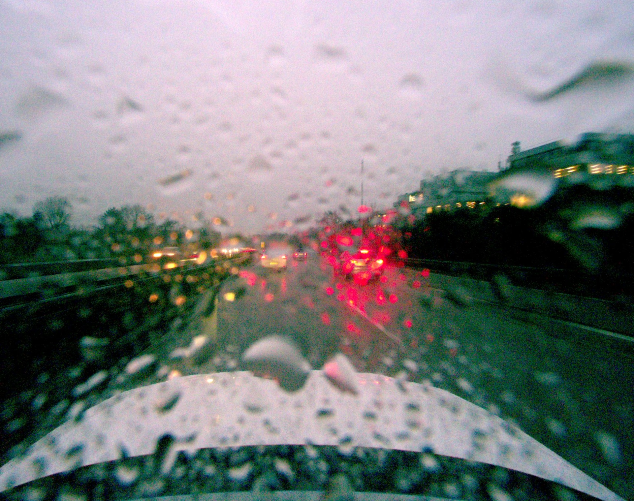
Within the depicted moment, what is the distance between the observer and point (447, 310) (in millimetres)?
8019

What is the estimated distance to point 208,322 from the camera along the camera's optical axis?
6.53 metres

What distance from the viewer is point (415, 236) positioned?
31706 millimetres

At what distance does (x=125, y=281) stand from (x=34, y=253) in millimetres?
42694

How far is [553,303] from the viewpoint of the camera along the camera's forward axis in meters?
9.58

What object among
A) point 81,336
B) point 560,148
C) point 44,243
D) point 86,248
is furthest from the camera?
point 86,248

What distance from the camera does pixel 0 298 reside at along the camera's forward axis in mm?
4294

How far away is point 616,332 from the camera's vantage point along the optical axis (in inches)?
251

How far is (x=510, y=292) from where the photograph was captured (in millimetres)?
11519

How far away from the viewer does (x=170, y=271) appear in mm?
10829

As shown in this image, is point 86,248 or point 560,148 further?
point 86,248

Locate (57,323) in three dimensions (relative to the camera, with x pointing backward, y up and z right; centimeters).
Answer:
(-541, -132, -474)

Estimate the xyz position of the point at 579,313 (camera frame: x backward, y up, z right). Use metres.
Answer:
(-8.08, -1.37, 5.71)

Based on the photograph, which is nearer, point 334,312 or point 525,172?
point 334,312

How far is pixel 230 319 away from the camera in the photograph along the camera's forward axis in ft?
22.3

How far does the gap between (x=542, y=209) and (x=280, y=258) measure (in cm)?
1571

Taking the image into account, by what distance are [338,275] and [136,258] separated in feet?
29.4

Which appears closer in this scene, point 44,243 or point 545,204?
point 545,204

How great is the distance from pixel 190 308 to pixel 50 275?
12.1 ft

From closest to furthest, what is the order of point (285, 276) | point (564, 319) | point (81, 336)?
point (81, 336), point (564, 319), point (285, 276)

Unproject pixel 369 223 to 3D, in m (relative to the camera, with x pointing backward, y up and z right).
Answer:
(-14.72, 1.16, 2.17)

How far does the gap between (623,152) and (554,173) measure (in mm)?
2284

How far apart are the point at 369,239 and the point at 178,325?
994 cm
